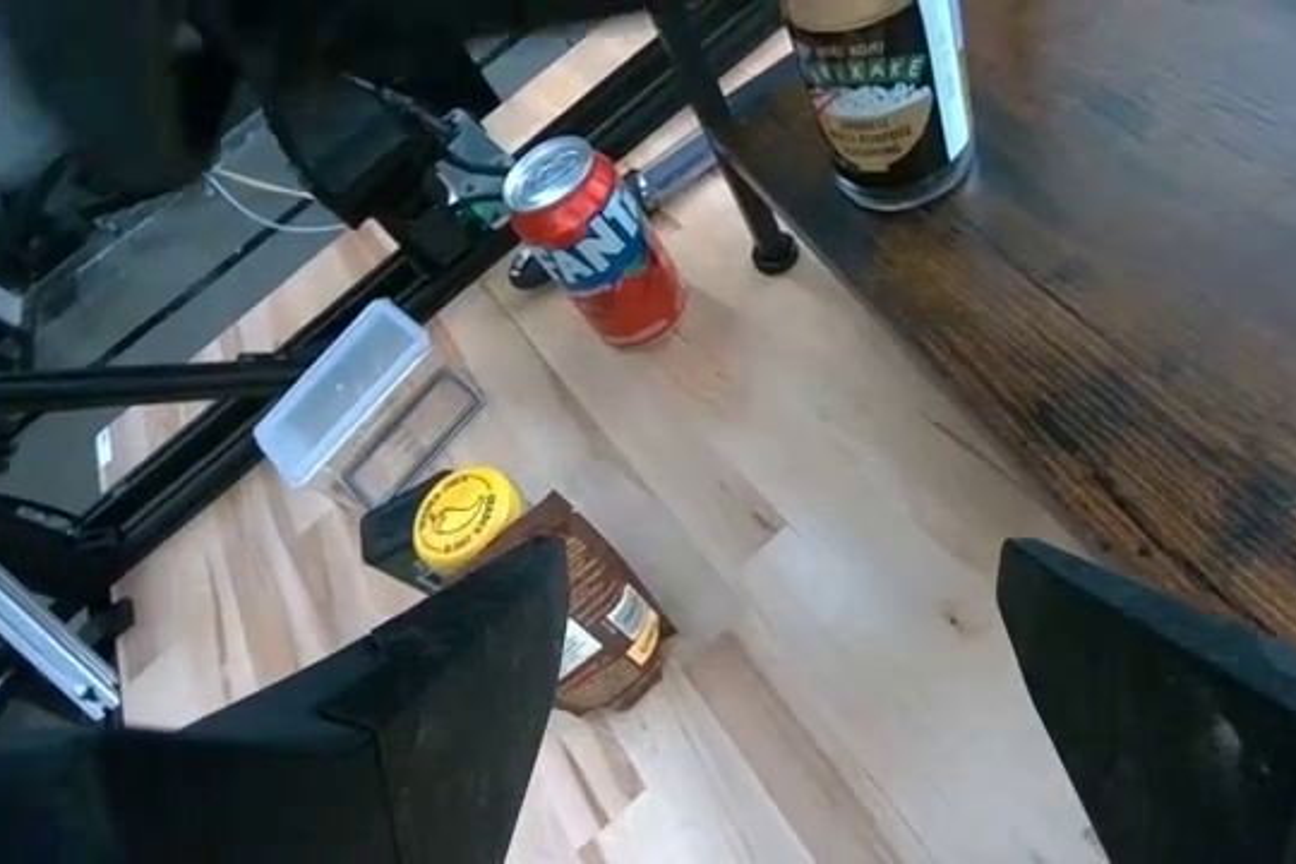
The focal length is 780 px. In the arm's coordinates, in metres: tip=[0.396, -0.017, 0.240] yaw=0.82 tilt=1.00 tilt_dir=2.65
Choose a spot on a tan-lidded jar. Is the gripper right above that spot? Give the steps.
Tan-lidded jar: pixel (886, 99)
Going straight down, the gripper lands at: (984, 812)
Gap right in the image ≈ 0.023 m (measured in the arm's xy plane; from this camera angle, the point appears left of the landing spot)
Gap up in the image ≈ 0.209 m
Image right, in the arm's axes = (cos(yaw), sin(yaw)) = (cos(0.82), sin(0.82)) = (0.682, 0.731)
Image up, in the arm's axes = (-sin(yaw), cos(yaw)) = (-0.731, 0.682)
Move = gap right × image right + gap up × image up = 0.023 × (0.682, 0.731) + 0.209 × (-0.731, 0.682) = (-0.137, 0.159) m
New position = tip + move = (0.396, -0.017) + (-0.137, 0.159) = (0.259, 0.142) m
Distance to move = √((-0.137)² + 0.159²) = 0.210 m
Lined up (within 0.02 m)? 0.210 ≥ 0.02, so no
